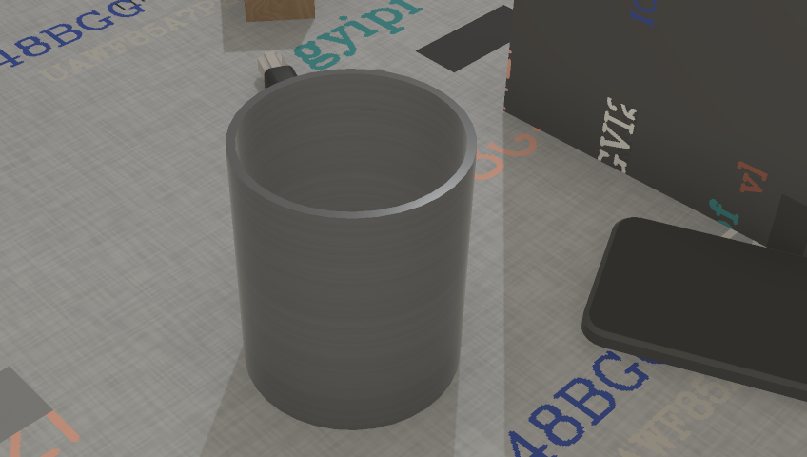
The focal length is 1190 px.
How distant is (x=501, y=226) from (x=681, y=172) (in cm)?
7.8

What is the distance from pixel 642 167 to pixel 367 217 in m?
0.197

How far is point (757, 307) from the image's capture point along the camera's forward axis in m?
0.438

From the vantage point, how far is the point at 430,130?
39.8 cm

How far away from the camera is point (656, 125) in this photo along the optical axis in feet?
1.590

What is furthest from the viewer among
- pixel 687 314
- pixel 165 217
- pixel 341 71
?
pixel 165 217

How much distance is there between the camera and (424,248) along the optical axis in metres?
0.357

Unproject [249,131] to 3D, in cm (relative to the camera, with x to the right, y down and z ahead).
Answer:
(-5.0, -3.1, 38.3)

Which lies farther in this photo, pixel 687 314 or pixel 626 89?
pixel 626 89

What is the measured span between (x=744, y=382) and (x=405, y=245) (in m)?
0.144

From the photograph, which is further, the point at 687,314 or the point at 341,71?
the point at 687,314

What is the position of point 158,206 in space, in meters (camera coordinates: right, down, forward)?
(-0.100, -0.009, 0.486)

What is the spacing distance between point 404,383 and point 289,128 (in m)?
0.094

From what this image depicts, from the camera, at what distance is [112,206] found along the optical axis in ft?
1.594

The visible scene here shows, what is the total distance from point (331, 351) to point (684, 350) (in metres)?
0.130

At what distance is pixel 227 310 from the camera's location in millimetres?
441

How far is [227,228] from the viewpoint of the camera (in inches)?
18.78

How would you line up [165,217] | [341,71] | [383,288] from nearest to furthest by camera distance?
[383,288] < [341,71] < [165,217]

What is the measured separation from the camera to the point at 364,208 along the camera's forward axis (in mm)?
433

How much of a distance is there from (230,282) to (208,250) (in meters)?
0.021

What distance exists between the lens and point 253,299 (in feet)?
1.251

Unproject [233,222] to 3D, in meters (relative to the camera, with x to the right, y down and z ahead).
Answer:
(-0.054, -0.002, 0.376)
